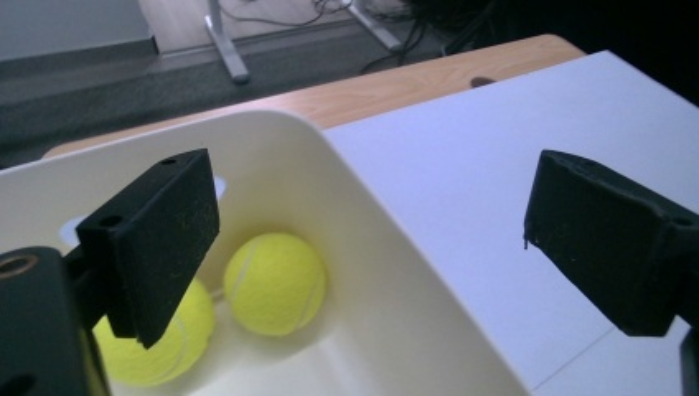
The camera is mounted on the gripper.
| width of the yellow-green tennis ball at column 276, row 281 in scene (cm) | 6.4 |
